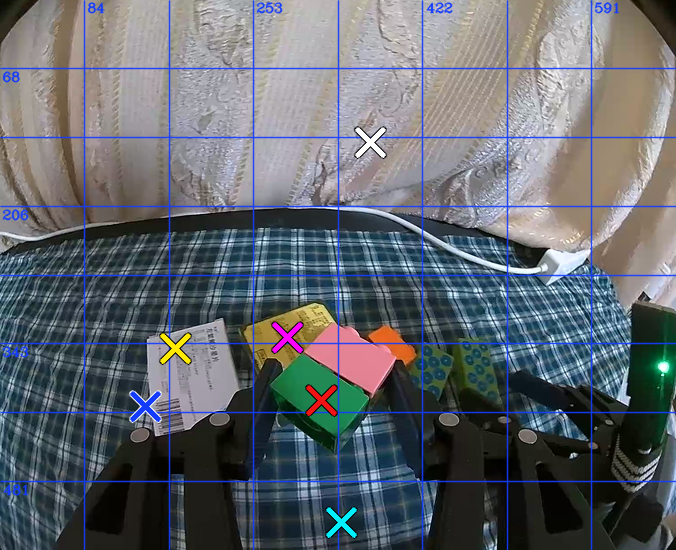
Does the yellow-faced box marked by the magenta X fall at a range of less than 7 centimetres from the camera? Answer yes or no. no
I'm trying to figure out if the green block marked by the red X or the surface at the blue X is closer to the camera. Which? the green block marked by the red X
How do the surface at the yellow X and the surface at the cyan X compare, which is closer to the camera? the surface at the cyan X
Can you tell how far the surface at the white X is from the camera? 27.5 centimetres
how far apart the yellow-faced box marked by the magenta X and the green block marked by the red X 8.7 centimetres
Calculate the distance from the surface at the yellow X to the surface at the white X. 26.7 centimetres
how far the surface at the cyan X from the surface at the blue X 15.3 centimetres
